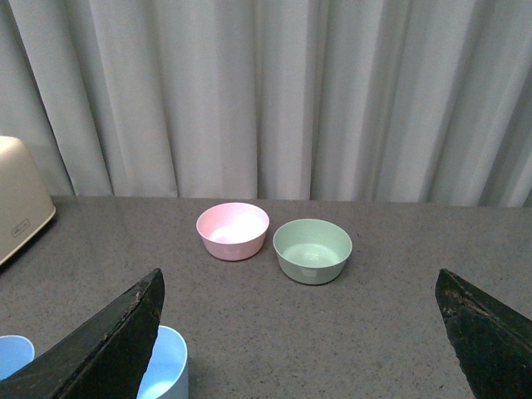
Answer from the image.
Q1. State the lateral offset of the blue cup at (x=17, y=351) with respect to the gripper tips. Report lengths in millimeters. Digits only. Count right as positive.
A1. -244

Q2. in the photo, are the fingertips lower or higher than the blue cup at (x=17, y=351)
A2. higher

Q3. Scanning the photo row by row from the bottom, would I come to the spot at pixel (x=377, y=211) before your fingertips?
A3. no

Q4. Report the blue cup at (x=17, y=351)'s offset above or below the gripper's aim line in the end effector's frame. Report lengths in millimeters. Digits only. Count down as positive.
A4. 207

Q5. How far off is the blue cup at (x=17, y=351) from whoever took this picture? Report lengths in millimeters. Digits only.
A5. 311

